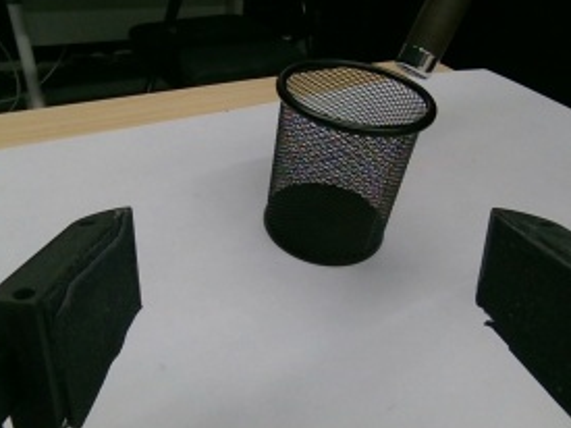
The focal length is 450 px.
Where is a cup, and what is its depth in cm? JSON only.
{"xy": [358, 111], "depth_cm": 29.3}
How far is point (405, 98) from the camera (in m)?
0.272
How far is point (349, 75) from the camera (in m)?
0.286
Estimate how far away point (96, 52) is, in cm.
197.0
